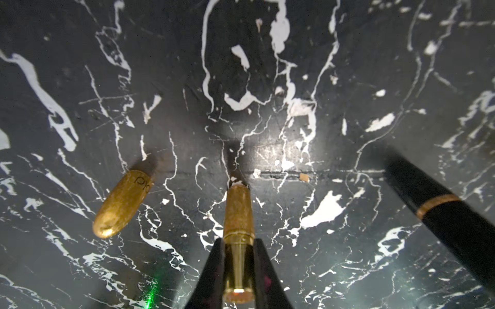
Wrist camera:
Prompt: Q: distance between the black white-veined marble tabletop at (294, 80) and the loose gold bullet-shaped cap at (123, 203)?
Response: Somewhere around 11 cm.

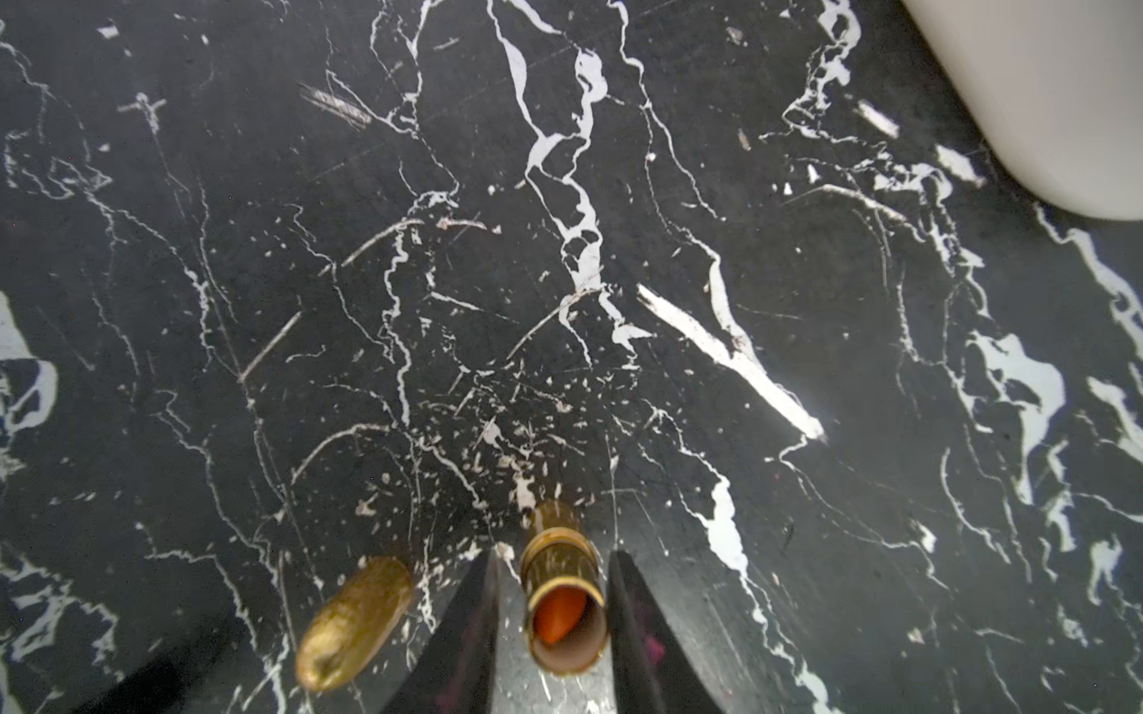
Prompt: Q: distance between the gold cap at (352, 625) and the table at (619, 185)?
Response: Somewhere around 15 cm.

